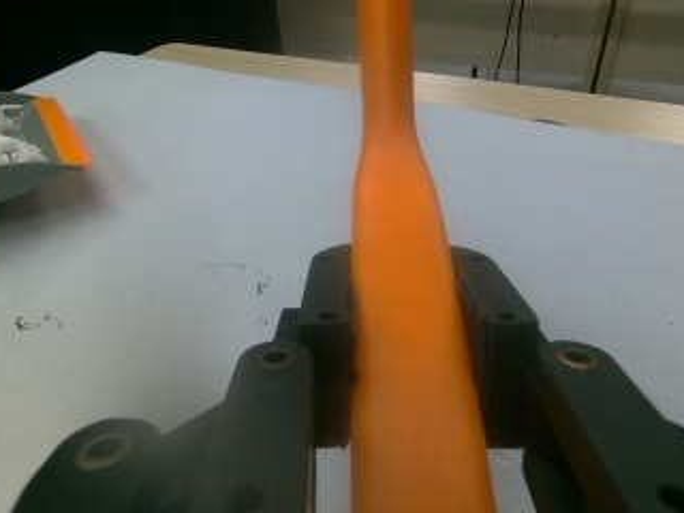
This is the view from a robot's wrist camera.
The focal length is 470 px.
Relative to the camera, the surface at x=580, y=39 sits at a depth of 121.4 cm.
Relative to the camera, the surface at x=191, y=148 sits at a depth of 37.2 cm.
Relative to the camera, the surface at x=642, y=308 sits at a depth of 20.5 cm.
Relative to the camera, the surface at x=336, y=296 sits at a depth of 8.8 cm.
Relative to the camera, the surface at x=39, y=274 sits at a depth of 28.1 cm.
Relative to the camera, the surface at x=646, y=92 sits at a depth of 122.1 cm.
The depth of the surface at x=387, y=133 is 15.5 cm.
